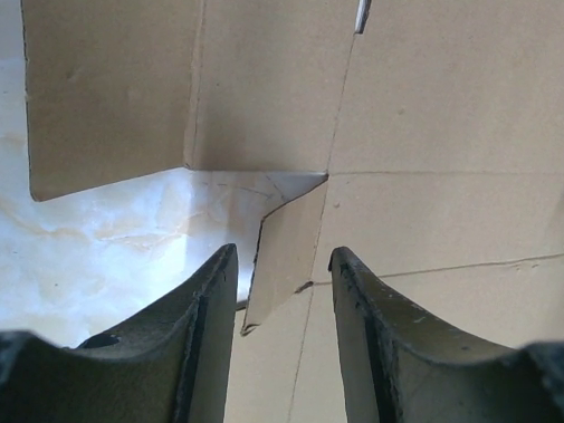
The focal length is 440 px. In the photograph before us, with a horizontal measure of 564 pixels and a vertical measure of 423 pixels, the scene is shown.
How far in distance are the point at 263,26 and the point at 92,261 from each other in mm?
114

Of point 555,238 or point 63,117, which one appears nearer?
point 63,117

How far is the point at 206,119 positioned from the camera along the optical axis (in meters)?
0.164

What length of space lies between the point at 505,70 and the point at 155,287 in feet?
0.645

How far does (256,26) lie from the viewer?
0.513 feet

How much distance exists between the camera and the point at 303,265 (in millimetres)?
217

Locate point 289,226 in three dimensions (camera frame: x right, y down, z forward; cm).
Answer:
(0.4, 0.7, 20.3)

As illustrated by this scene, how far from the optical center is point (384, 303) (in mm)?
96

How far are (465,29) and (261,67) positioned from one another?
0.324ft

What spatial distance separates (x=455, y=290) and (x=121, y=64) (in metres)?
0.233

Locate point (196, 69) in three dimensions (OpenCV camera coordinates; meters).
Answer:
(-0.030, -0.050, 0.152)

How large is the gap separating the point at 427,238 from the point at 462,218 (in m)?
0.025

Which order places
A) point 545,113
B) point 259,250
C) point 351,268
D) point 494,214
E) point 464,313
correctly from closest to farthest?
point 351,268, point 259,250, point 545,113, point 494,214, point 464,313

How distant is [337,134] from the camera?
191mm

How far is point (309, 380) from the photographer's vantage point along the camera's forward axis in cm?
25.9

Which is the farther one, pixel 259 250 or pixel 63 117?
pixel 259 250

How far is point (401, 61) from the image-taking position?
0.188 meters

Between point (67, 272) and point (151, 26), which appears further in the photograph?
point (67, 272)

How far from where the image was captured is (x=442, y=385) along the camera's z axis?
0.047 m

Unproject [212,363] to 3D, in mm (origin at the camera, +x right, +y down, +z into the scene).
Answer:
(-16, 35, 103)

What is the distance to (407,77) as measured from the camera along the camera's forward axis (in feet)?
0.631

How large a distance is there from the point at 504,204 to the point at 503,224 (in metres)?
0.015

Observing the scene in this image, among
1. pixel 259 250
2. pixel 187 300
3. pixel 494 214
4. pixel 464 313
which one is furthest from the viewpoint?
pixel 464 313
